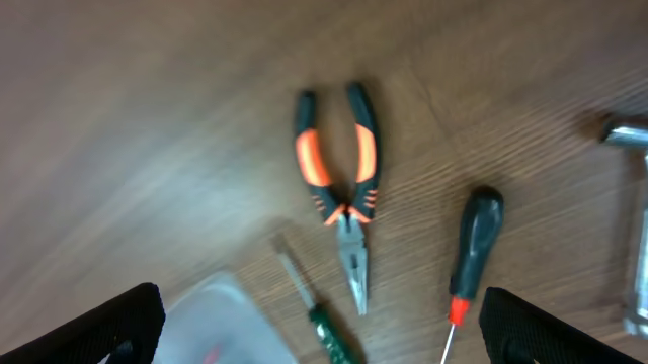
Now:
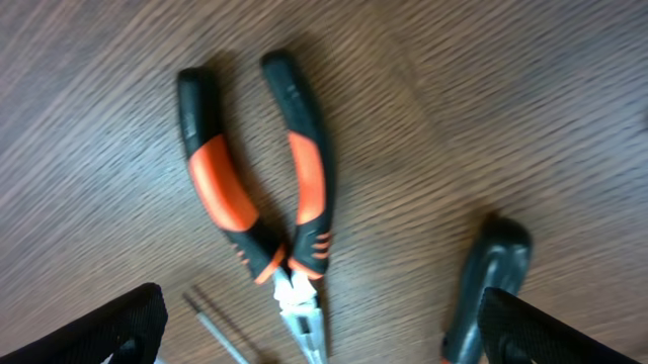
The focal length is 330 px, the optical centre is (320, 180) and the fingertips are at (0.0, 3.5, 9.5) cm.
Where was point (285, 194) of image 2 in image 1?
[349, 170]
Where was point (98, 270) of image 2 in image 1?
[220, 220]
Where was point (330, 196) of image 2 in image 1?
[378, 166]
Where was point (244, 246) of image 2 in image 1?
[321, 197]
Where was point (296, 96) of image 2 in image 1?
[362, 105]
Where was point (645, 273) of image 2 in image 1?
[589, 235]
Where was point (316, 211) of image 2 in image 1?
[369, 174]
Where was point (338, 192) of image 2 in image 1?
[383, 168]
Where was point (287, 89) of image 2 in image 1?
[358, 101]
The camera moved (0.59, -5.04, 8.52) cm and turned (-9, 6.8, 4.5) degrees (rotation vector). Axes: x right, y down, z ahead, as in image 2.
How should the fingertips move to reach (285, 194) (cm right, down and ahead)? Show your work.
In image 1: (349, 170)
Lens distortion: small
Without the rotation = (349, 170) rotated by (9, -6.8, -4.5) degrees = (307, 117)
Parallax in y = 117 - 194 = -77 px
Pixels from centre = 117 - 180 = -63 px
Depth = (focal length * move down - pixels from centre * move ahead) / parallax = (330 * (-5.04) - (-63) * 8.52) / (-77) = (-1663.2 - (-536.76)) / (-77) = -1126.44 / (-77) = 14.6 cm
Right of the camera = (x - centre x) * depth / focal length = (285 - 320) * 14.6 / 330 = -1.5 cm
Down from the camera = (y - centre y) * depth / focal length = (194 - 180) * 14.6 / 330 = 0.6 cm
From the fingertips = (right, down, depth) - fingertips = (-1.5, 0.6, 14.6) - (0.0, 3.5, 9.5) = (-1.5, -2.9, 5.1) cm
Between the fingers? no
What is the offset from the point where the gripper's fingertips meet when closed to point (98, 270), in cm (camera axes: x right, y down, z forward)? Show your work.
In image 1: (220, 220)
Lens distortion: small
Without the rotation = (220, 220) rotated by (9, -6.8, -4.5) degrees = (178, 178)
Parallax in y = 178 - 270 = -92 px
Pixels from centre = 178 - 180 = -2 px
Depth = (focal length * move down - pixels from centre * move ahead) / parallax = (330 * (-5.04) - (-2) * 8.52) / (-92) = (-1663.2 - (-17.04)) / (-92) = -1646.16 / (-92) = 17.9 cm
Right of the camera ≈ -12.3 cm
Down from the camera ≈ 4.9 cm
From the fingertips = (right, down, depth) - fingertips = (-12.3, 4.9, 17.9) - (0.0, 3.5, 9.5) = (-12.3, 1.4, 8.4) cm
Between the fingers? no
